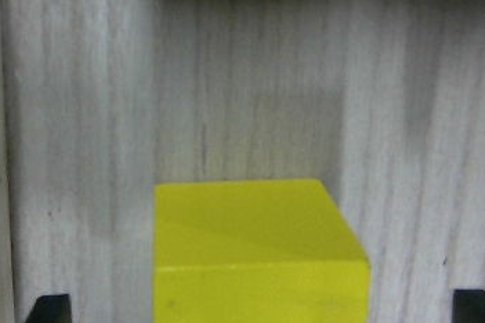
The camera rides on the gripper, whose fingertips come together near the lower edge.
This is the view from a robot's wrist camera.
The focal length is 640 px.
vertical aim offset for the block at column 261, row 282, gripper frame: 0.4 inches up.
